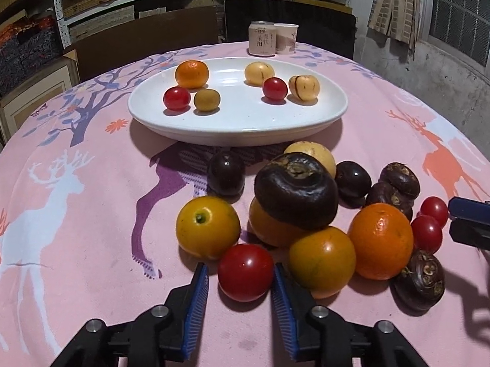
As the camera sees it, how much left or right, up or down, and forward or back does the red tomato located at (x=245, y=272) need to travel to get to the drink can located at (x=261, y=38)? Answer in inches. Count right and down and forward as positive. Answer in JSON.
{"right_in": 1.9, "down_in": -17.0, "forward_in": 11.3}
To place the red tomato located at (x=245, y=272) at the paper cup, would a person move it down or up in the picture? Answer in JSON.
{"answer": "up"}
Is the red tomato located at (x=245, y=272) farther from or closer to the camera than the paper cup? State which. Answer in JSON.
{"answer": "closer"}
